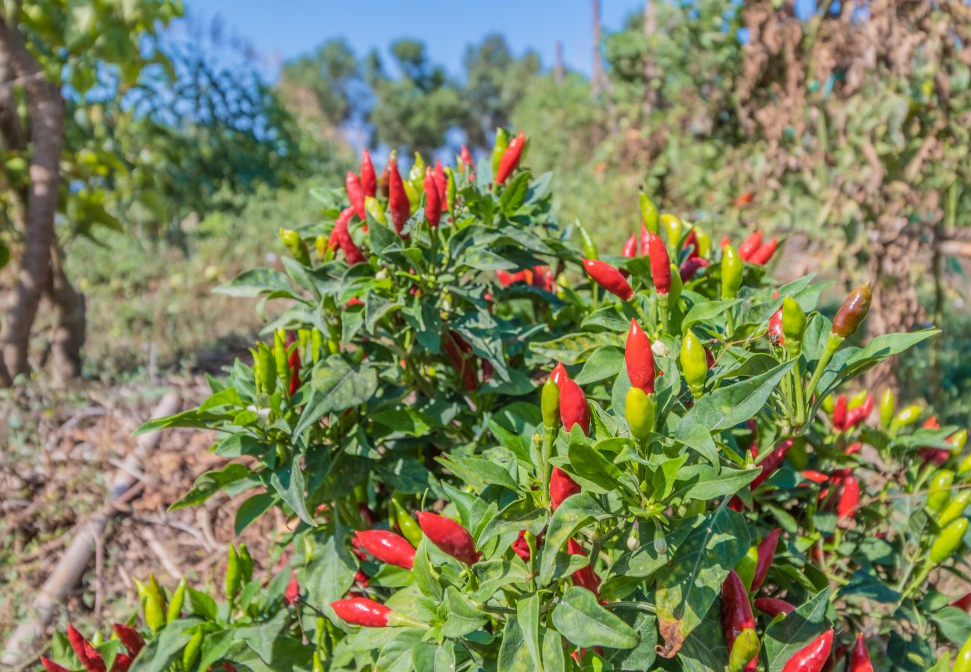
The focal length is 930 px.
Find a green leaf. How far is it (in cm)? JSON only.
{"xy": [697, 576], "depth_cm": 42.7}
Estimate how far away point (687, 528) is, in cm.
42.1
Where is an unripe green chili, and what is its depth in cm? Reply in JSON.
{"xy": [693, 364], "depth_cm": 43.0}
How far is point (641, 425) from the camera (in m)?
0.40
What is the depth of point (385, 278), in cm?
54.3
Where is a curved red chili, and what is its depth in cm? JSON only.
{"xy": [639, 358], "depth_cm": 42.9}
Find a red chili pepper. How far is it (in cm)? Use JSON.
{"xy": [397, 199], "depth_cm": 54.5}
